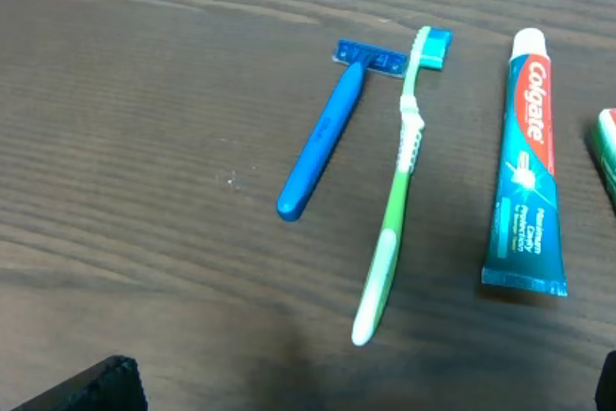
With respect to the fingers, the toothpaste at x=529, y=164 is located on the right.
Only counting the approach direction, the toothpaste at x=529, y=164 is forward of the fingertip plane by 5.1 in.
